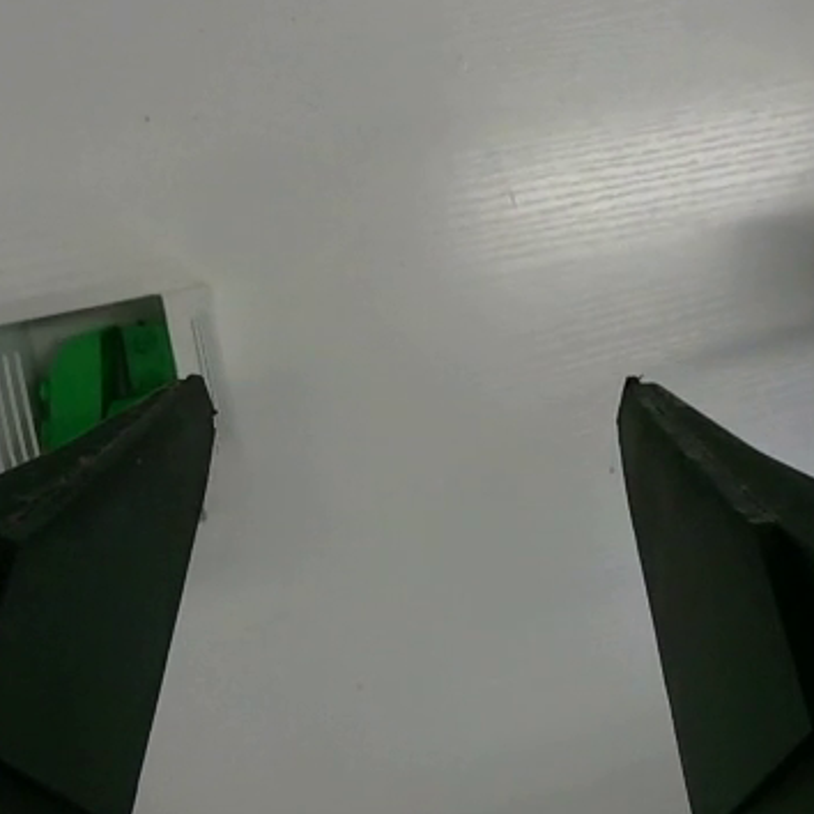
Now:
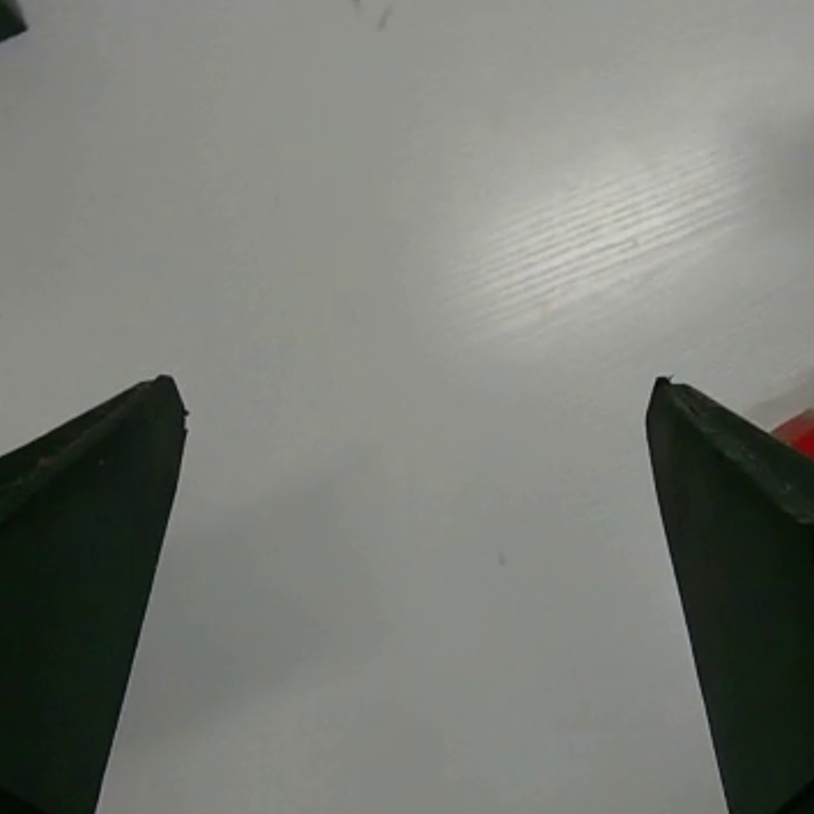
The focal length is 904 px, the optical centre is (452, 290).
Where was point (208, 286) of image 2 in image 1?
[369, 133]
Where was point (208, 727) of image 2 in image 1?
[289, 580]
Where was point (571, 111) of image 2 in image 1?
[768, 31]
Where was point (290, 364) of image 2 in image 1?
[438, 232]
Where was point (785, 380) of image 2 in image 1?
out of view
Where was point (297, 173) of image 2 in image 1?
[482, 35]
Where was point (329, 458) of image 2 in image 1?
[460, 336]
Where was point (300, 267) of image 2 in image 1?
[466, 134]
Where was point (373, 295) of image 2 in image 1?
[535, 178]
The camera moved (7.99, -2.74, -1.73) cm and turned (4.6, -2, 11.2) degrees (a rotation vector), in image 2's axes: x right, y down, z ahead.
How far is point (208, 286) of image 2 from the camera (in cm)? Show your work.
Same point in image 1: (369, 133)
Lens distortion: small
Without the rotation = (369, 133) rotated by (-4.6, 2, -11.2) degrees = (380, 223)
Disparity in x = 380 - 208 = 172 px
Pixels from centre = 380 - 452 = -72 px
Depth = (focal length * move right - pixels from centre * move ahead) / disparity = (904 * 7.99 - (-72) * (-1.73)) / 172 = (7222.96 - 124.56) / 172 = 7098.4 / 172 = 41.3 cm
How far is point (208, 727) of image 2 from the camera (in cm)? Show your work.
Same point in image 1: (289, 580)
Lens distortion: small
Without the rotation = (289, 580) rotated by (-4.6, 2, -11.2) degrees = (385, 684)
Disparity in x = 385 - 208 = 177 px
Pixels from centre = 385 - 452 = -67 px
Depth = (focal length * move right - pixels from centre * move ahead) / disparity = (904 * 7.99 - (-67) * (-1.73)) / 177 = (7222.96 - 115.91) / 177 = 7107.05 / 177 = 40.2 cm
